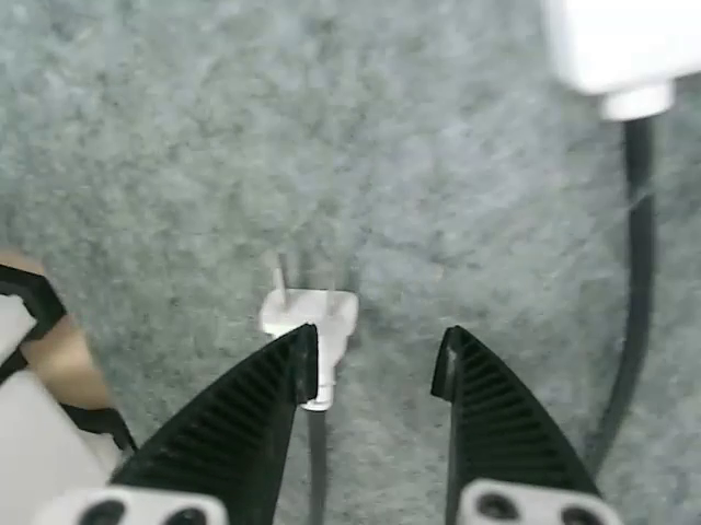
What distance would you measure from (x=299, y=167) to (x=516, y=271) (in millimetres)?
63

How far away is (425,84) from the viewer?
0.369 ft

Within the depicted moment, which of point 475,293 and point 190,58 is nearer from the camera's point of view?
point 190,58

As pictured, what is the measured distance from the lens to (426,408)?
155 millimetres

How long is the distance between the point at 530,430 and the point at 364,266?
0.06 metres

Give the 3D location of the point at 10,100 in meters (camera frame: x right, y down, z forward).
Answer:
(-0.087, -0.040, 0.122)

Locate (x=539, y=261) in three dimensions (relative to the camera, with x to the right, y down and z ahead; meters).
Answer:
(0.047, 0.000, 0.130)

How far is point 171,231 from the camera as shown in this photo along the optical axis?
13.4cm

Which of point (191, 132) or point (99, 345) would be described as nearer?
point (191, 132)

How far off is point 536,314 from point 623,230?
0.03 meters

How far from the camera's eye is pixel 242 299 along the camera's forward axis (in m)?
0.14

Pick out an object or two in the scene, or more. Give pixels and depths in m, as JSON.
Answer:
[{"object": "grey carpet", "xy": [165, 131], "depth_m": 0.122}]

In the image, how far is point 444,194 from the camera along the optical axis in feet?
0.41

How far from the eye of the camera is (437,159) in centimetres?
12.0

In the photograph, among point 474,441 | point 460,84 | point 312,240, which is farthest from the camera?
point 312,240

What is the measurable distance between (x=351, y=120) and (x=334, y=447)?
10.7 centimetres

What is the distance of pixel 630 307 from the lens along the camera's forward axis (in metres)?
0.13

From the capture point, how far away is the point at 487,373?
4.28 inches
